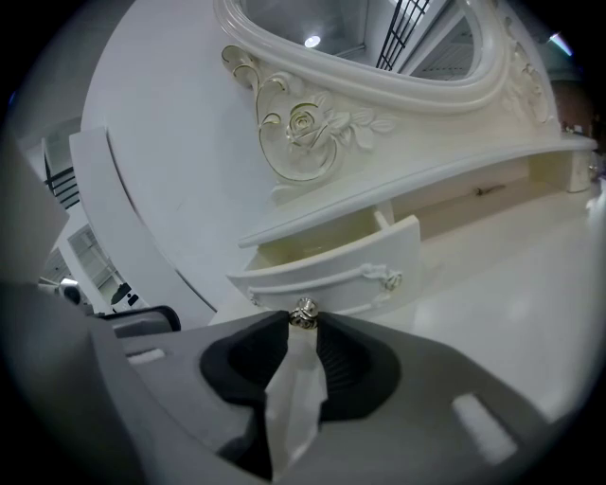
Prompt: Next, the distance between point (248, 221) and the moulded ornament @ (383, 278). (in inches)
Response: 13.1 inches

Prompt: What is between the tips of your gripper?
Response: A small ornate metal knob.

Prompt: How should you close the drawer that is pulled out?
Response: Push its front gently and evenly inward.

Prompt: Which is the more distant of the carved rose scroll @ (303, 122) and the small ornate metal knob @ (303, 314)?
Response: The carved rose scroll

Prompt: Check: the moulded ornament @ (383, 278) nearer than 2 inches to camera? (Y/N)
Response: N

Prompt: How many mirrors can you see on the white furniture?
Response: There is one mirror.

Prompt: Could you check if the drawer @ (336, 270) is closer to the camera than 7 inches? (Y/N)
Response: Y

